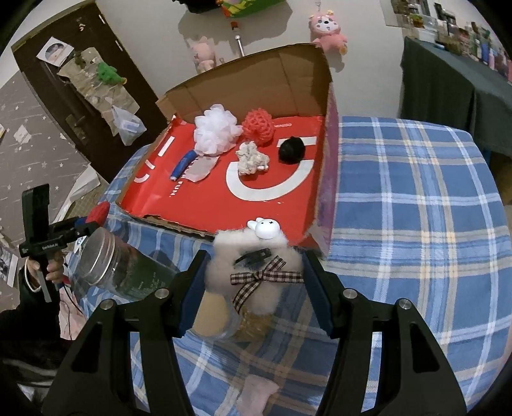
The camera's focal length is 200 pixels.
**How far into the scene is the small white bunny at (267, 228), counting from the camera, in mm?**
121 millimeters

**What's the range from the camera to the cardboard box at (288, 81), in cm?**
28.5 centimeters

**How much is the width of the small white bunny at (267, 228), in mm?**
13 millimeters

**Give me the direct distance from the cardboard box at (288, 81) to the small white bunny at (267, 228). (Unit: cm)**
28.1 centimeters

